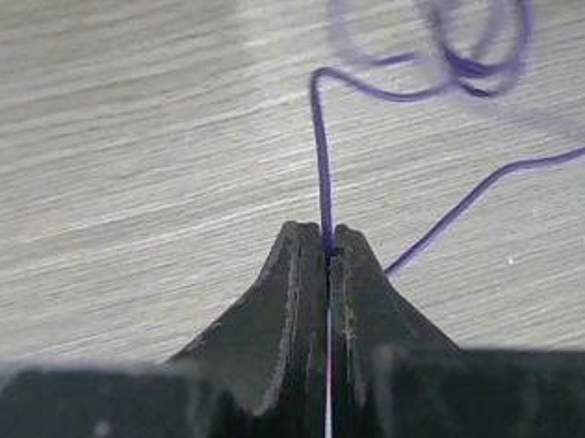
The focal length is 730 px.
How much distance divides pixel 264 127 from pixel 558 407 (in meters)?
0.21

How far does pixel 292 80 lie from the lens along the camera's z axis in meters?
0.23

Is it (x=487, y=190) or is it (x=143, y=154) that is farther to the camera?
(x=487, y=190)

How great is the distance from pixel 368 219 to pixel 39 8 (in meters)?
0.13

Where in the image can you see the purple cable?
[467,56]

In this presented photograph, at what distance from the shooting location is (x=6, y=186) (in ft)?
0.76

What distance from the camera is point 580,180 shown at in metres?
0.27

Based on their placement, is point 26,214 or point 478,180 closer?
point 26,214

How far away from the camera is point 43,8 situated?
0.21 meters

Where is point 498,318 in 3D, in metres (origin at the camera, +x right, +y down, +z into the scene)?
(0.083, 0.040, 0.294)

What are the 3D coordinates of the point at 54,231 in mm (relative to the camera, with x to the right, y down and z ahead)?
(-76, 3, 241)

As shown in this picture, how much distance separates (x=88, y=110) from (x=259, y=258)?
7.8 centimetres

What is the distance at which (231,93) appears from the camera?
0.23 m

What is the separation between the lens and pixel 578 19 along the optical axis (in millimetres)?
237

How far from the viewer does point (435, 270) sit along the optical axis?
0.908ft

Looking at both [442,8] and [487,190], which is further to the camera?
[487,190]

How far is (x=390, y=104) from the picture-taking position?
24.0cm

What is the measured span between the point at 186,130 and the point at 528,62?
0.385 ft
